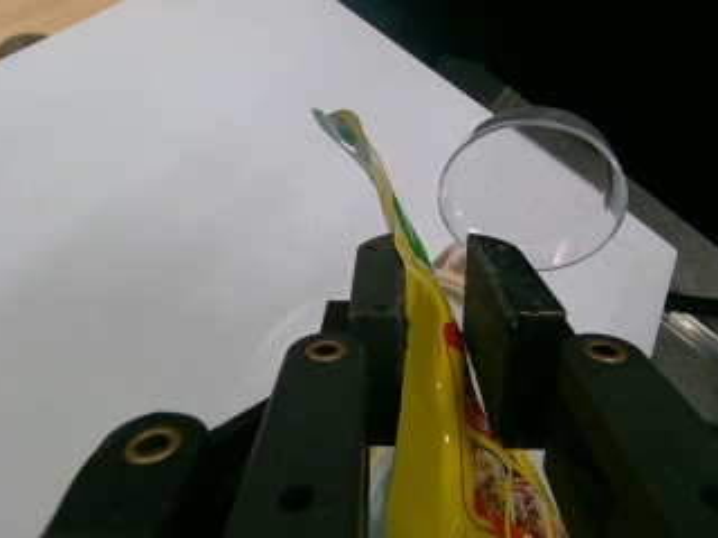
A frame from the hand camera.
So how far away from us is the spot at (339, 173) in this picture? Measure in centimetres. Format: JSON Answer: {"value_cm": 37}
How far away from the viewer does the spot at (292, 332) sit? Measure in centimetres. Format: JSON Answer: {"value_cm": 31}
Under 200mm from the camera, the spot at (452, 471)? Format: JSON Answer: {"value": true}
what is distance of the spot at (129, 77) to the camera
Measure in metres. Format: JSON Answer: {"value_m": 0.36}
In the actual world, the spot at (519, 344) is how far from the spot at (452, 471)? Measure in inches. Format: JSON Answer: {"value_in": 1}
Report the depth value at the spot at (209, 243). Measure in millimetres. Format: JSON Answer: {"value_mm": 318}
